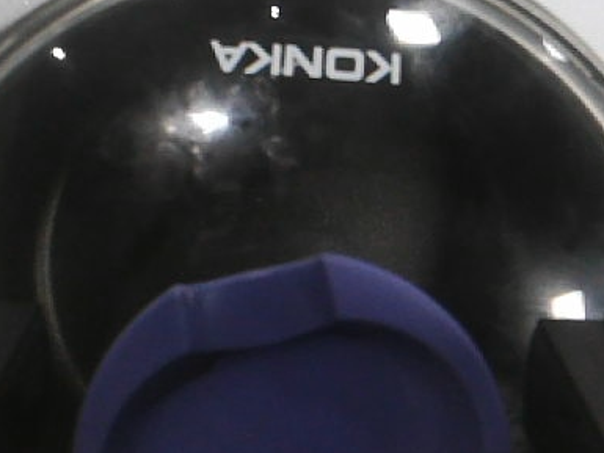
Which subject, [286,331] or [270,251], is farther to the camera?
[270,251]

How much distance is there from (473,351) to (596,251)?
0.06 m

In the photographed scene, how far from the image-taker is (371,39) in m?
0.15

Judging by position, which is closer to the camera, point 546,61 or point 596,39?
point 546,61

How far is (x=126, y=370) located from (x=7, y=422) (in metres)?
0.02

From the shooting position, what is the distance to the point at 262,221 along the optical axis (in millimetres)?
164

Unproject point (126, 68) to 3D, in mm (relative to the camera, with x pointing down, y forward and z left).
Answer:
(-32, 152, 35)

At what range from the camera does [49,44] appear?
0.484ft

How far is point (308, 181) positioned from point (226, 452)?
6.8 centimetres

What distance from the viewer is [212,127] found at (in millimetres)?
158

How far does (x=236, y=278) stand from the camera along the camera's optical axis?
10.7cm

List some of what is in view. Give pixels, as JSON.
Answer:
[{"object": "round glass lid", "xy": [284, 144]}]

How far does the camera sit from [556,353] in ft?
0.33

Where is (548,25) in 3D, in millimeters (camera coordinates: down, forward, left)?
(-39, 151, -48)

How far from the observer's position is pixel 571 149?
0.503 ft

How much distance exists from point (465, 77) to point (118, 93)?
7.0cm

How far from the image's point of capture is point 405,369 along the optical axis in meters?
0.11
